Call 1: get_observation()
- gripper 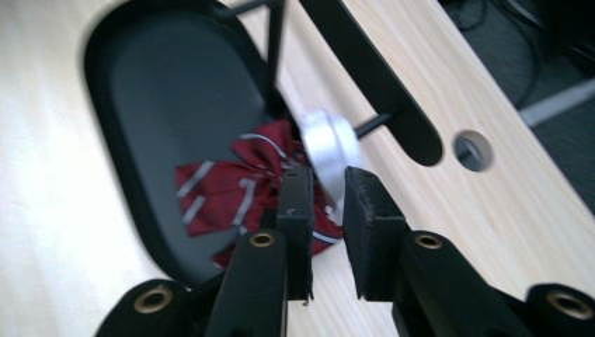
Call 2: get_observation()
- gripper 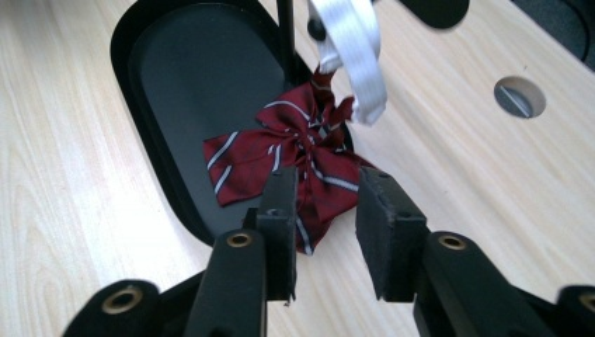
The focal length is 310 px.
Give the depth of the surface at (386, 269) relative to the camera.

0.075 m

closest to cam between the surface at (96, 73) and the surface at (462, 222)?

The surface at (462, 222)

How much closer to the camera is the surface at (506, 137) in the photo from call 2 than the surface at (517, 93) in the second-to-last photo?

1.039 m

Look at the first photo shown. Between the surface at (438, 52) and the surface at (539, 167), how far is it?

0.176 m

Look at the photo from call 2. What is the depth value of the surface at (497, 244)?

0.246 m

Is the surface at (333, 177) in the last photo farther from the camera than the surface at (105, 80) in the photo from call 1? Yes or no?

No

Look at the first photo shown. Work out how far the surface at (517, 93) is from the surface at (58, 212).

1.619 m

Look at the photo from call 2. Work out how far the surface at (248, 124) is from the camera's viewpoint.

0.286 m

